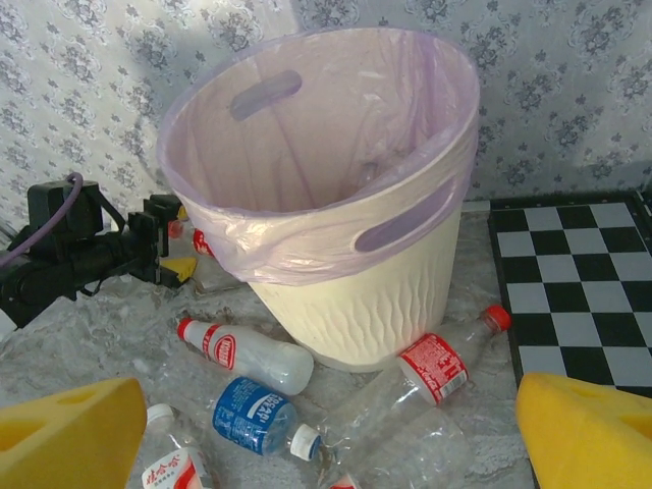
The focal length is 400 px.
To slide the small bottle seen at (277, 364) toward the red cap seen at (494, 311), which way do I push it, right or left, from the camera's view? -> Right
A person faces the camera. To push the small bottle seen at (277, 364) toward the red cap seen at (494, 311), which way should they slide it, their left or right? -> Left
